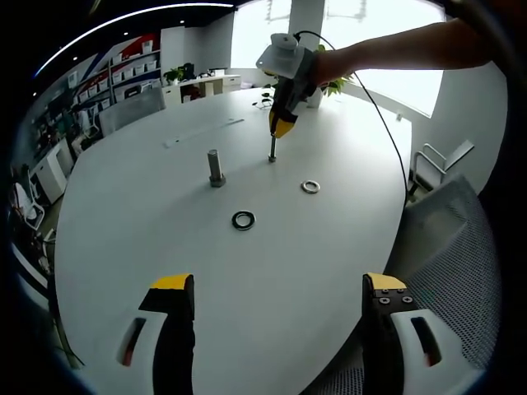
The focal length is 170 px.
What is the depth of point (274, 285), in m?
0.187
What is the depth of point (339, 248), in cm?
22.8
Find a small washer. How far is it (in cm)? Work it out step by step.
Pixel: (242, 213)
Endpoints: (231, 220), (254, 220)
Span in pixels = 254 − 231 = 23 px
Real span ≈ 3.4 cm
Distance = focal length × real span / span in pixels = 170 × 3.4 / 23 = 25.1 cm
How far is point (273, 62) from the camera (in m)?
0.196
